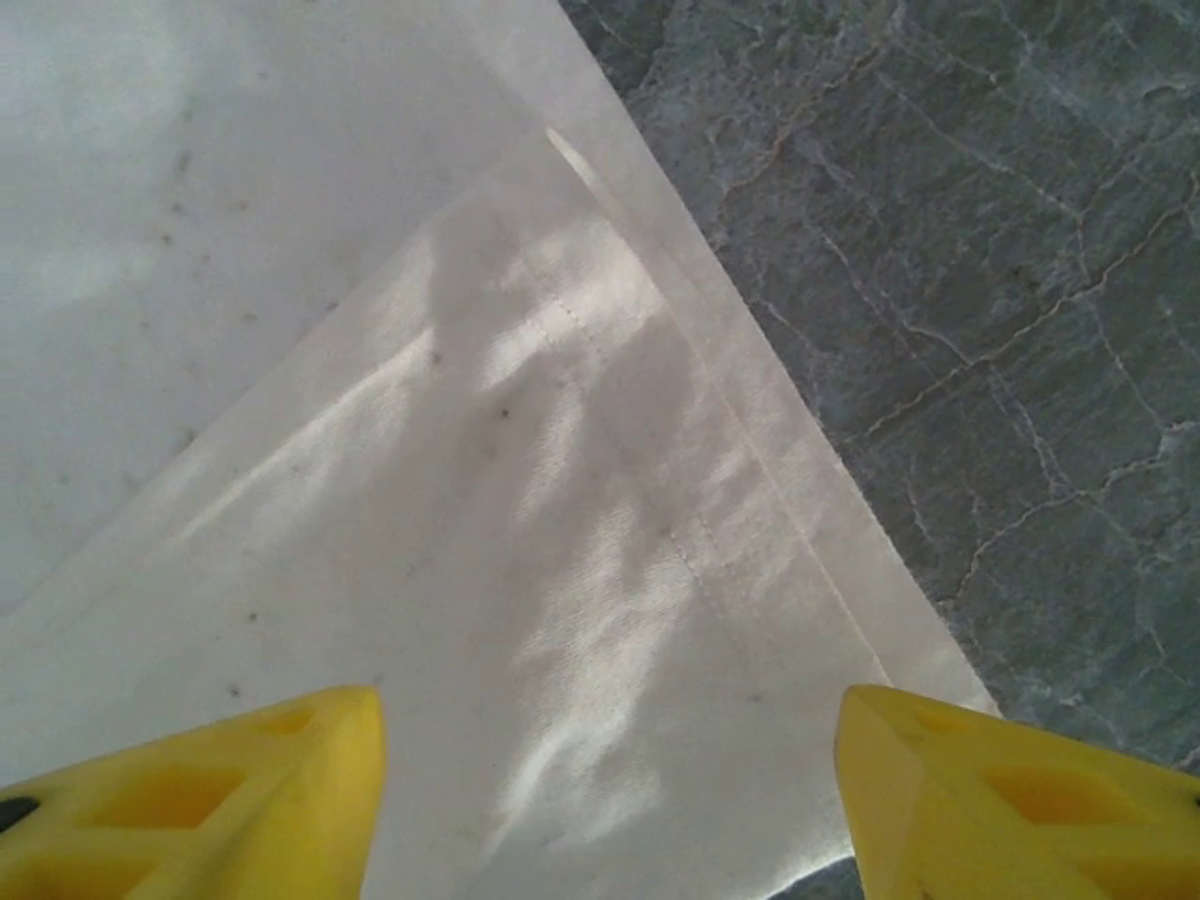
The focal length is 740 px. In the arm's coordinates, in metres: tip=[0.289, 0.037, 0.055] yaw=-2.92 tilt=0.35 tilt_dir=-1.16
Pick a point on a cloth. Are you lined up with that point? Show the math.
Cloth: pixel (402, 398)
Where the gripper would land: (624, 610)
Error right in the image ≈ -0.039 m
Error up in the image ≈ 0.039 m
Image right, in the arm's axes = (cos(yaw), sin(yaw)) = (cos(-2.92), sin(-2.92)) = (-0.976, -0.220)
Image up, in the arm's axes = (-sin(yaw), cos(yaw)) = (0.220, -0.976)
Move = error right × image right + error up × image up = -0.039 × (-0.976, -0.220) + 0.039 × (0.220, -0.976) = (0.047, -0.029) m
Goal = tip + move = (0.289, 0.037) + (0.047, -0.029) = (0.336, 0.008) m
Length of the move = √(0.047² + (-0.029)²) = 0.055 m
Lined up (within 0.02 m)? 0.055 ≥ 0.02, so no
